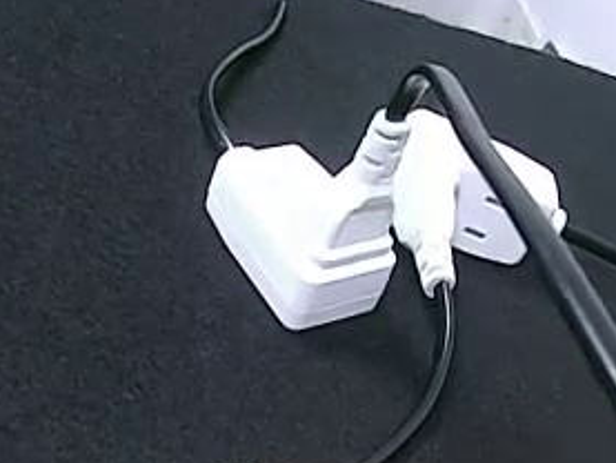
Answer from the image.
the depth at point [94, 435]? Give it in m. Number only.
0.201

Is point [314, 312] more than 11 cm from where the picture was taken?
yes

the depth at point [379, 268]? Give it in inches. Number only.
9.7

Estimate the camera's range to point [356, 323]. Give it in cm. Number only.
25.7

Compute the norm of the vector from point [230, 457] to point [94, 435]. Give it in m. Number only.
0.029

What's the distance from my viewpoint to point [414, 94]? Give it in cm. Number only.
21.4

